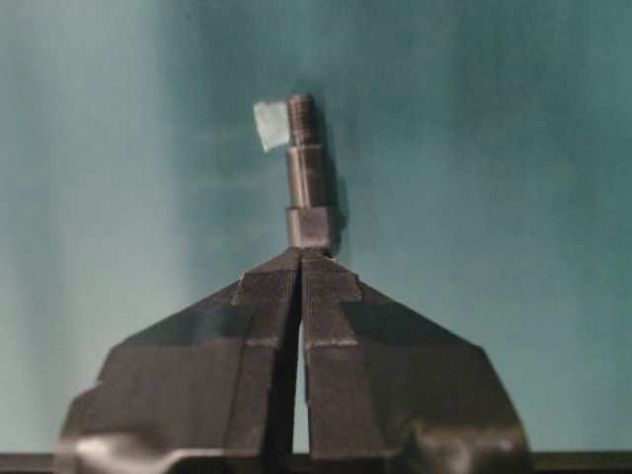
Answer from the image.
Q1. How far off is the point at (20, 110) from the dark grey stepped metal shaft at (308, 181) (cm)?
A1. It's about 10.2 centimetres.

Q2. please estimate depth for the dark grey stepped metal shaft at (308, 181)
(in cm)
A2. Around 21.7 centimetres.

Q3. The point at (381, 105) is how far from the camera (cm)?
A3. That's 22.2 centimetres.

Q4. The point at (478, 46): less than 10 centimetres from camera? Answer yes or no.
A4. No.

Q5. Where along the depth axis is the point at (443, 164), counting from the camera (cm)?
A5. Maybe 22.8 centimetres.

